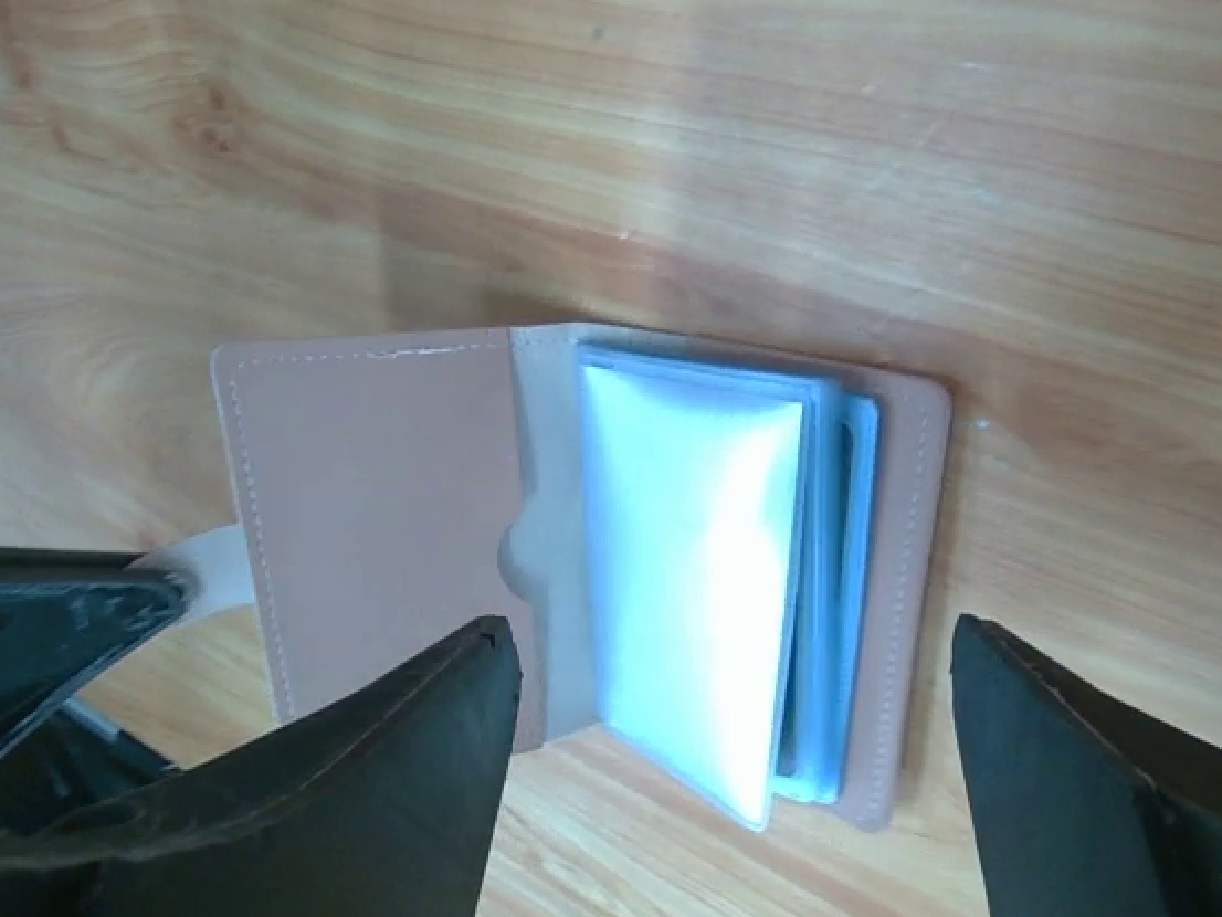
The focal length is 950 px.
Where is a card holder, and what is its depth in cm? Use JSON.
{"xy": [414, 465], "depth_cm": 20.5}
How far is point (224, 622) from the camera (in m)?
0.341
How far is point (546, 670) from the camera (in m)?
0.235
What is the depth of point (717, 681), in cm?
21.4
